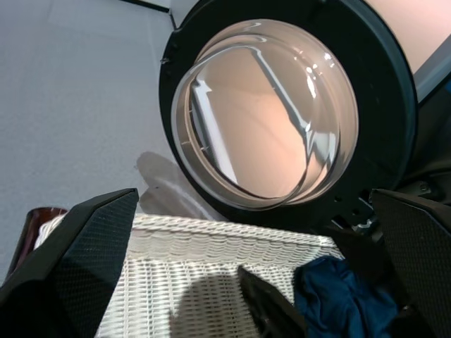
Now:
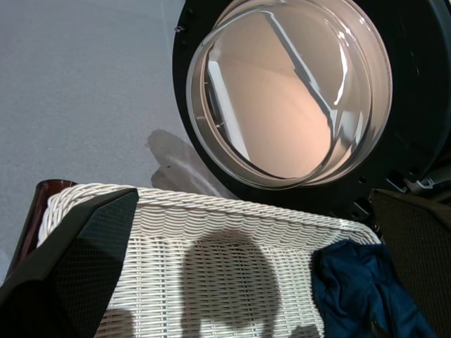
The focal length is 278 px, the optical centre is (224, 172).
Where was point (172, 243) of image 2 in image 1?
[158, 265]
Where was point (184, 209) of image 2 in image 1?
[170, 232]
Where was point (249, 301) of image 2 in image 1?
[234, 318]
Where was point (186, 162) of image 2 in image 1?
[174, 182]
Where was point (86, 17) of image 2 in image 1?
[75, 44]
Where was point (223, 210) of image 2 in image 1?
[206, 232]
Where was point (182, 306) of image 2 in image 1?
[168, 327]
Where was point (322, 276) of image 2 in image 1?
[303, 292]
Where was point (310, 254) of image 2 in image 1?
[292, 271]
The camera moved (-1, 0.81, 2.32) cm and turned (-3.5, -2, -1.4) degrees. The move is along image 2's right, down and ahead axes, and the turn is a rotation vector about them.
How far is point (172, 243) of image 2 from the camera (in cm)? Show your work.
Same point in image 1: (158, 265)
Lens distortion: small
Without the rotation = (158, 265) rotated by (3.5, 2, 1.4) degrees = (167, 244)
Disparity in x = 167 - 172 = -5 px, too small to triangulate
Estimated depth ≈ 30.8 cm
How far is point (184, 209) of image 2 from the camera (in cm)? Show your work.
Same point in image 1: (170, 232)
Lens distortion: small
Without the rotation = (170, 232) rotated by (3.5, 2, 1.4) degrees = (179, 213)
Disparity in x = 179 - 184 = -5 px, too small to triangulate
Estimated depth ≈ 28.9 cm
